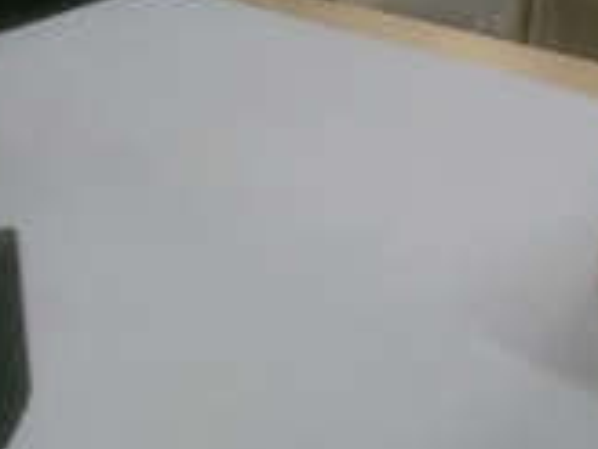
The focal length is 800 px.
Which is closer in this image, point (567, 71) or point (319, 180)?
point (319, 180)

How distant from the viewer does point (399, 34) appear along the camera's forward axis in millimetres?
620

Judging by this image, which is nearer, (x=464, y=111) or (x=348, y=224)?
(x=348, y=224)

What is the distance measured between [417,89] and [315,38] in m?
0.107

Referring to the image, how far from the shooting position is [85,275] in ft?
1.098

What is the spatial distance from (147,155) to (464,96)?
187 millimetres

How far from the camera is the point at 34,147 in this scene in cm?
43.4

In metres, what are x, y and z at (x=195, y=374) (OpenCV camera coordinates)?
(-0.038, 0.053, 0.283)

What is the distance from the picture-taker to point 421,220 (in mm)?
362

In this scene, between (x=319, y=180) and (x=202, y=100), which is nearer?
(x=319, y=180)

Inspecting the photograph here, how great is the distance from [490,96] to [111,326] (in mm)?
268

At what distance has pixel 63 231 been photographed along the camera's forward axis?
14.32 inches

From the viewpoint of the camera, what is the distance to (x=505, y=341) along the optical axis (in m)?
0.293

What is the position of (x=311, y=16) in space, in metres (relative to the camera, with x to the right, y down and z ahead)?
(0.010, -0.172, 0.656)

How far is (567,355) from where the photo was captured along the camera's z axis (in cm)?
28.7

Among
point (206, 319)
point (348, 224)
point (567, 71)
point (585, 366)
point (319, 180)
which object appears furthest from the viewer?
point (567, 71)

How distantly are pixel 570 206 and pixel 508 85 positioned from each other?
13.2cm

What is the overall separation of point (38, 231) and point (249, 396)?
14.9cm

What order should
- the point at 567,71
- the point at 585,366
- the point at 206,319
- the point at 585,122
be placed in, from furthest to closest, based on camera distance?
the point at 567,71
the point at 585,122
the point at 206,319
the point at 585,366

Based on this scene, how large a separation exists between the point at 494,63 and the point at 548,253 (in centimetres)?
25.9

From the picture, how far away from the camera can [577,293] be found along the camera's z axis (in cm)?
31.5

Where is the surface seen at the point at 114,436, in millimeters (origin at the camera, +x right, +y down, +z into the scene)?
(-61, 70, 260)

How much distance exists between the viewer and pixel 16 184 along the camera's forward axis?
40.1 cm
